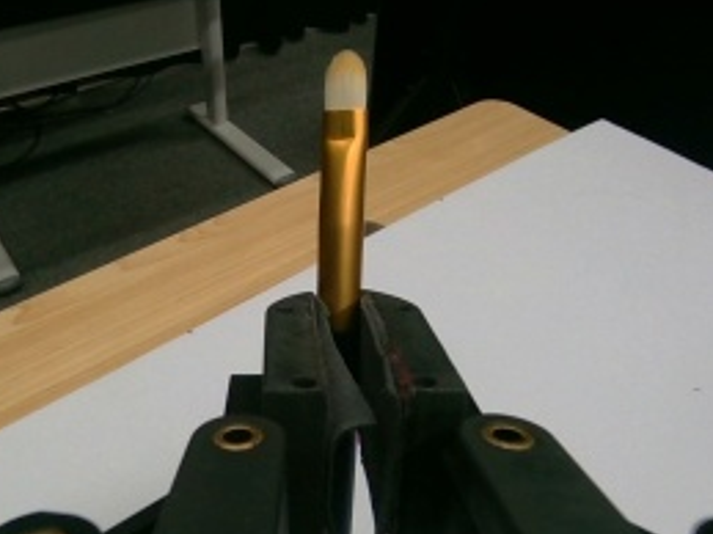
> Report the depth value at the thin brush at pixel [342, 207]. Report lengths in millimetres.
101
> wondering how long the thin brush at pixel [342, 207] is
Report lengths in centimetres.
4.8
